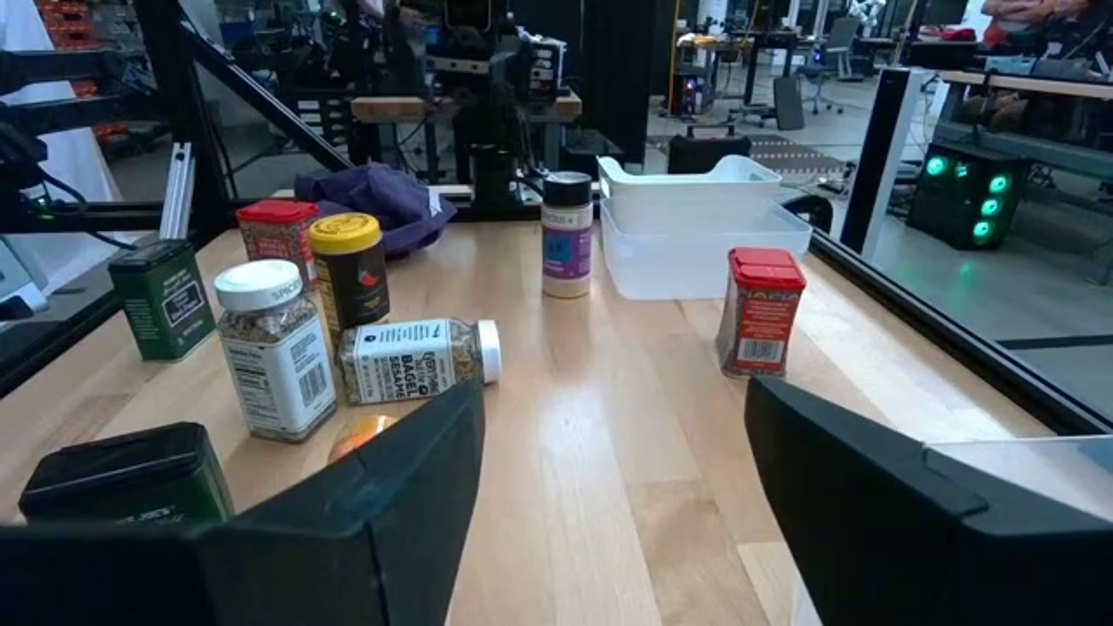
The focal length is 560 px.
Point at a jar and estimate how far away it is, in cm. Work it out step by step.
Position in the image: (272, 336)
Edges: (252, 261), (300, 441)
Apparent span = sqrt((300 - 252)^2 + (441 - 261)^2) = 186 px
True span: about 11.6 cm
Distance = focal length * true span / apparent span = 560 * 11.6 / 186 = 34.9 cm
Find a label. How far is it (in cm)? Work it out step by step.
Position in the image: (404, 350)
Edges: (355, 365), (450, 356)
Apparent span = sqrt((450 - 355)^2 + (365 - 356)^2) = 95 px
True span: about 6.3 cm
Distance = focal length * true span / apparent span = 560 * 6.3 / 95 = 37.1 cm
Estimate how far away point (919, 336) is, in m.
0.488
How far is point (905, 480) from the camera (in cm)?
6.4
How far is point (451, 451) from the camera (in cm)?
8.5
